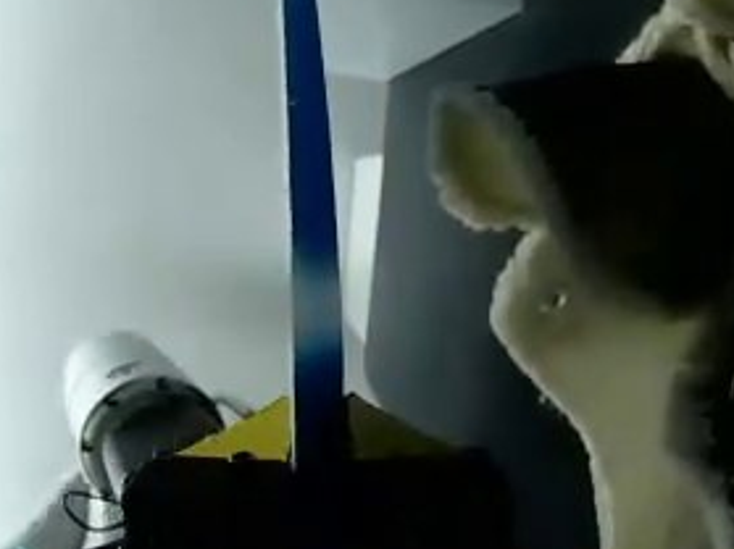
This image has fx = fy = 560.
(1) Give an estimate of the distance between the insole at (x=301, y=156) and the spot at (x=548, y=334). [metres] Number only.
Solution: 0.1
(2) How far is the insole at (x=301, y=156) from where the picture was taken (metres)? Number only.
Solution: 0.1
(3) What is the distance between the spot at (x=77, y=266) and the spot at (x=556, y=445), measured point to point (metres)? Number only.
Solution: 1.5
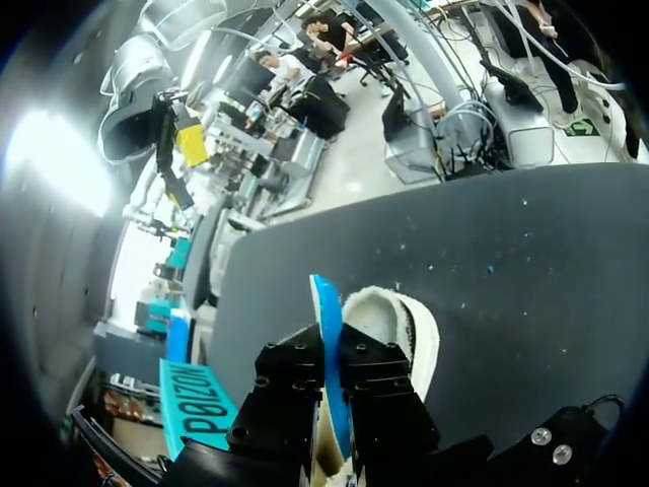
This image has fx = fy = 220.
(4) Give an estimate of the distance between the spot at (x=193, y=91) and the spot at (x=499, y=201). [metres] Number only.
Solution: 5.3
(5) How far is the blue insole at (x=325, y=315) from where the picture was taken (metres)? Number only.
Solution: 0.1
(6) What is the distance between the spot at (x=302, y=150) and the blue insole at (x=325, y=315), measured point to point (metres)? Number only.
Solution: 1.9
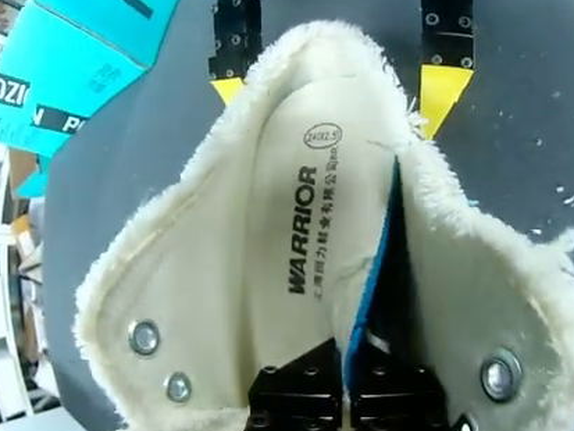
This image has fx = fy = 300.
(7) How far is the insole at (x=295, y=230) from where the picture was taken (metres)? Number only.
Solution: 0.1
(8) What is the distance between the insole at (x=295, y=230) and the spot at (x=211, y=21), measured point to point (metres)? Number only.
Solution: 0.2
